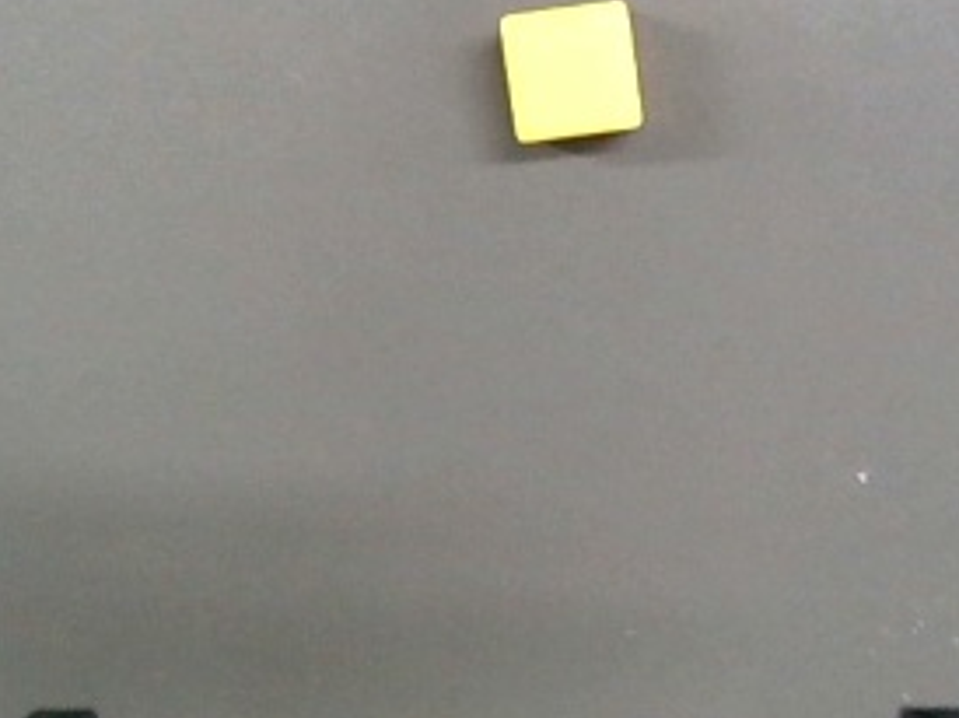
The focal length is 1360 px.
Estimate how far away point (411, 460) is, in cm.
60.1
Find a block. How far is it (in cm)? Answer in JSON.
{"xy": [575, 75], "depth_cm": 53.4}
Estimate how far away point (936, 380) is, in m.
0.585
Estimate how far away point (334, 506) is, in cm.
60.5
